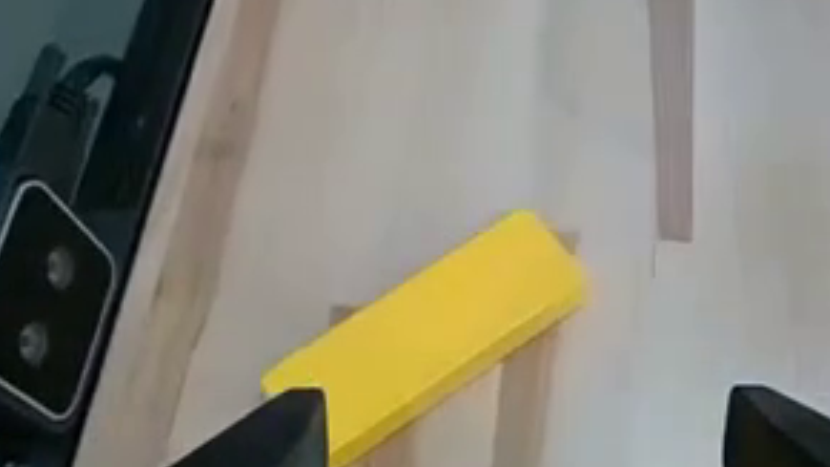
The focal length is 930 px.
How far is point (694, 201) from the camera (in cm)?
23.7
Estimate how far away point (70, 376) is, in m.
0.207
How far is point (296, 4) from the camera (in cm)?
27.7
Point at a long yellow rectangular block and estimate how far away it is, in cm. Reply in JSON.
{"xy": [427, 336], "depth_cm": 20.9}
